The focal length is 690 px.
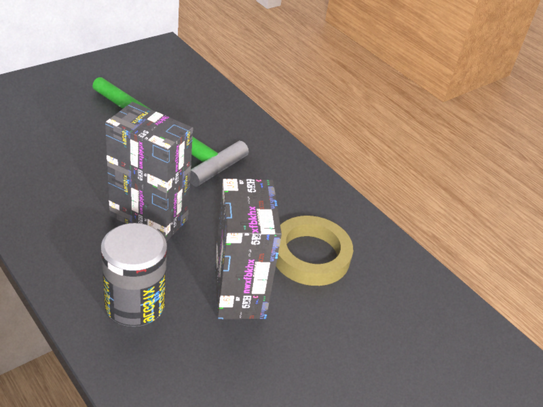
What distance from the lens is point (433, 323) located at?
90.3 cm

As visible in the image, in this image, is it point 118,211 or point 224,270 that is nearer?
point 224,270

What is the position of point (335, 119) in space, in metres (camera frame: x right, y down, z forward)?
(0.245, -0.323, 2.658)

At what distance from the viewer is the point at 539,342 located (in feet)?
6.45

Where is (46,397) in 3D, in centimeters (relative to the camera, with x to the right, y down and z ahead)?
(-53.6, 46.2, 165.6)

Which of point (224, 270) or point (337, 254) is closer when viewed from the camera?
point (224, 270)

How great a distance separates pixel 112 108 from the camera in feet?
3.82

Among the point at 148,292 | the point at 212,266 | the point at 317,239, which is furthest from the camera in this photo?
the point at 317,239

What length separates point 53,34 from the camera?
1.21 m

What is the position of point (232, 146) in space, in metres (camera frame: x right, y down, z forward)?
(-0.061, -0.088, 1.084)

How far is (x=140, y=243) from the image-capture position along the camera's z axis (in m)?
0.80

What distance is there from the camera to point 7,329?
5.251 ft

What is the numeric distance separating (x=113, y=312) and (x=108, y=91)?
1.529ft

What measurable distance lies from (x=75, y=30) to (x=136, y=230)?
0.58 meters

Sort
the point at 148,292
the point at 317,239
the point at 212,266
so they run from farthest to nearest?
the point at 317,239 → the point at 212,266 → the point at 148,292

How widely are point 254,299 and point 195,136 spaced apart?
0.38m

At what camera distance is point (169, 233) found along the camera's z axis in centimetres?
94.9

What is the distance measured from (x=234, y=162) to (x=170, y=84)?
247mm

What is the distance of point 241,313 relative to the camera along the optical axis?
86.3cm

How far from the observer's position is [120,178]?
0.92 metres

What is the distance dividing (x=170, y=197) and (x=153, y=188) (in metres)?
0.03

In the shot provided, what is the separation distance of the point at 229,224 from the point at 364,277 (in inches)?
10.19

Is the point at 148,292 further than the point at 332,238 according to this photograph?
No
